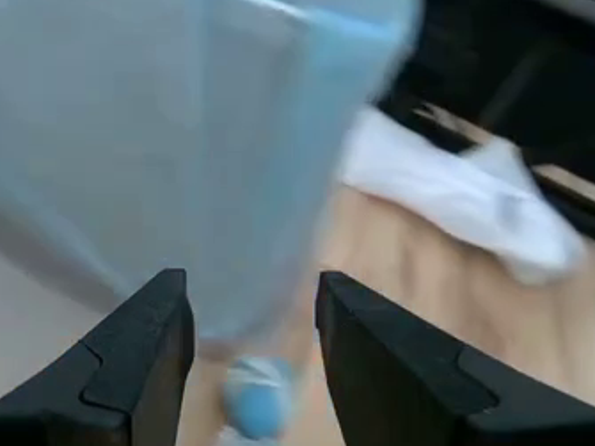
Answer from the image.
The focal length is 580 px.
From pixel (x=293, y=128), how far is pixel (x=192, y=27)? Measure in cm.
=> 3.7 cm
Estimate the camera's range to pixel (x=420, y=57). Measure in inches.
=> 30.5 in
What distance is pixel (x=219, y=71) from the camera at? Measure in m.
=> 0.134 m
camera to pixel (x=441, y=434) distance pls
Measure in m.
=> 0.067 m
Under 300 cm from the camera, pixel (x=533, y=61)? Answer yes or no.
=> yes
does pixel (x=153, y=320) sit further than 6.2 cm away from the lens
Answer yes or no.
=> yes
